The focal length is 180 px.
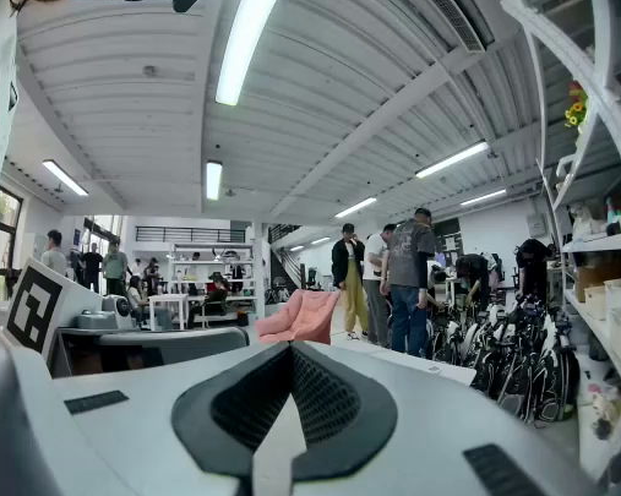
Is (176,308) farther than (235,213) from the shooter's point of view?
No

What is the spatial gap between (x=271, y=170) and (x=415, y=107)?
8.122ft

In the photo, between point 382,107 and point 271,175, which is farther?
point 271,175

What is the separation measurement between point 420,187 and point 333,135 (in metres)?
2.914

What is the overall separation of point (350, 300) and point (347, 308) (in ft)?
0.437

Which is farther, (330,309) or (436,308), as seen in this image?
(436,308)

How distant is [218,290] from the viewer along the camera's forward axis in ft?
10.175

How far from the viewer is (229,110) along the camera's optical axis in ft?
5.821

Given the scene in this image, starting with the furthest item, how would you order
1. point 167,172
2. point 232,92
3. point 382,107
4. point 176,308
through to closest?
1. point 176,308
2. point 167,172
3. point 382,107
4. point 232,92

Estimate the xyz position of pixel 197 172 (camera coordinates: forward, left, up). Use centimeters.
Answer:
(256.4, 179.6, 125.0)

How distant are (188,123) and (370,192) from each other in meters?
4.033

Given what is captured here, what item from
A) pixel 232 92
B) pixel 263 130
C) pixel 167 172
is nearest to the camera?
pixel 232 92

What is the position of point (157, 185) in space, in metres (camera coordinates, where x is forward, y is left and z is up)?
(2.924, 3.048, 1.294)

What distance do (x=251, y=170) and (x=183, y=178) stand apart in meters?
1.343

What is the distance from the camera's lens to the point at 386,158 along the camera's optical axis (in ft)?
10.025

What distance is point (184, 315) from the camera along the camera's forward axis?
10.759 ft

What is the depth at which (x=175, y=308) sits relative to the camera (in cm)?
340.2

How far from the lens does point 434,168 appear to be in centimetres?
264.4

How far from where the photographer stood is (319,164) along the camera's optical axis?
122.71 inches

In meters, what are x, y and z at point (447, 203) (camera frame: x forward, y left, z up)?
(4.735, -3.969, 1.270)

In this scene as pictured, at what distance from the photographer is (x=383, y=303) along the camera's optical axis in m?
2.157

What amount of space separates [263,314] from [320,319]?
3315 millimetres

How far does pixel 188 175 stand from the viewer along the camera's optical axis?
287.4 cm
